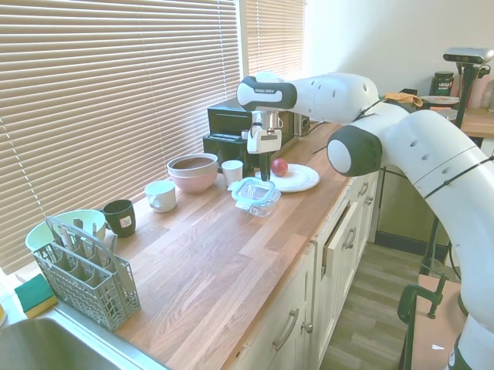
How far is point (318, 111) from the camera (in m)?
0.69
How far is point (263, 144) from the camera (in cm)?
97.3
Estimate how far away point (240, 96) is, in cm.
86.1
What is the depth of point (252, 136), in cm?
93.5
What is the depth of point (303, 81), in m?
0.71
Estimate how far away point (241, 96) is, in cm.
85.8
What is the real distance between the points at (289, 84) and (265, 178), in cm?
38.6
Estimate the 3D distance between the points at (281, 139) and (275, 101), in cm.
33.8
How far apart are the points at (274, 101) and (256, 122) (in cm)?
22.5
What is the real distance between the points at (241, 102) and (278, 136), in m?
0.25
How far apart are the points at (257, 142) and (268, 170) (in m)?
0.13
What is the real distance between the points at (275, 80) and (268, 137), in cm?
19.7
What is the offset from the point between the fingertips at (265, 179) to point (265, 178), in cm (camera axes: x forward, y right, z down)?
-1.0, -0.1, -0.2
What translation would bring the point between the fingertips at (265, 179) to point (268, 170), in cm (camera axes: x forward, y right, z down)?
-1.4, 0.7, -2.9
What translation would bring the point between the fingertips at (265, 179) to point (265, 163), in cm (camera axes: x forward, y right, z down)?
-2.9, -0.4, -5.1
